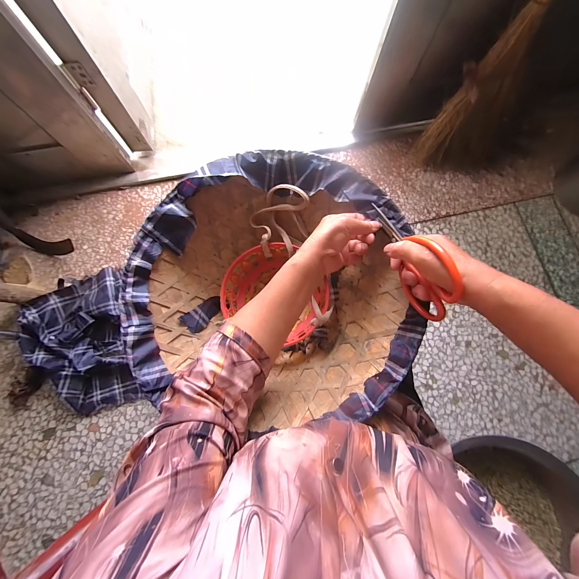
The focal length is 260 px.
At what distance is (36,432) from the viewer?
2.378 feet

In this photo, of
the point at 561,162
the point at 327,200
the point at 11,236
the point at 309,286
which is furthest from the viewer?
the point at 561,162

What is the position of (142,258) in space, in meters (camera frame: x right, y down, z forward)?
(-0.221, -0.046, 0.387)

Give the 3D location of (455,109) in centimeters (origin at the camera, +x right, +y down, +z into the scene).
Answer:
(51.3, -55.6, 79.3)

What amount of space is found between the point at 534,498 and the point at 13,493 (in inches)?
55.68

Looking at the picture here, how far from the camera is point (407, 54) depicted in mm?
733

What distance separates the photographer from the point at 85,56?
0.618 metres

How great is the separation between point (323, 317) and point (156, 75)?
3.965 feet

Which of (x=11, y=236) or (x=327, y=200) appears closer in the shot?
(x=327, y=200)

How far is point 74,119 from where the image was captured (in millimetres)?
726

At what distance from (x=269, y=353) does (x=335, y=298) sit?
164mm

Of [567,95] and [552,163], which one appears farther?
[552,163]

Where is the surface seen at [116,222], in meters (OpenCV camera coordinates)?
(-0.596, -0.231, 0.887)

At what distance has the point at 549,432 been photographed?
2.536ft

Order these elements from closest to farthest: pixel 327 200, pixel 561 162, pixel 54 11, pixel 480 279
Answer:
pixel 480 279, pixel 327 200, pixel 54 11, pixel 561 162

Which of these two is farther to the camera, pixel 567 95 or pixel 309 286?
pixel 567 95

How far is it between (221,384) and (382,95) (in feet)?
3.261

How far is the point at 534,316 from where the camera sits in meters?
0.230

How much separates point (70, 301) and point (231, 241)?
0.654m

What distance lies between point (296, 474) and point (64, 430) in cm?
86.7

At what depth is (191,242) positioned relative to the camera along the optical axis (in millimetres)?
424

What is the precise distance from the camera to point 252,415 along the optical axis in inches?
13.99

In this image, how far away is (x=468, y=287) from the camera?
25.6 centimetres
